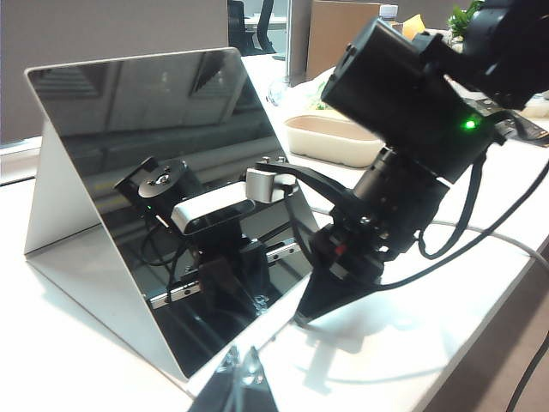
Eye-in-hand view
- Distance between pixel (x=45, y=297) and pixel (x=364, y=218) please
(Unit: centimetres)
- Around 28.5 centimetres, point to point.
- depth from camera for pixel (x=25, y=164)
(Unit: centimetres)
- About 60.4 centimetres.
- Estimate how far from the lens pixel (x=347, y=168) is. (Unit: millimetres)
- 631 millimetres.
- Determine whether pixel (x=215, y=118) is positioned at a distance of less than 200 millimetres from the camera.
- no
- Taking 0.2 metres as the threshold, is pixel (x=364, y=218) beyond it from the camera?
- yes
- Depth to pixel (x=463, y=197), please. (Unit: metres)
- That's 0.545 metres.
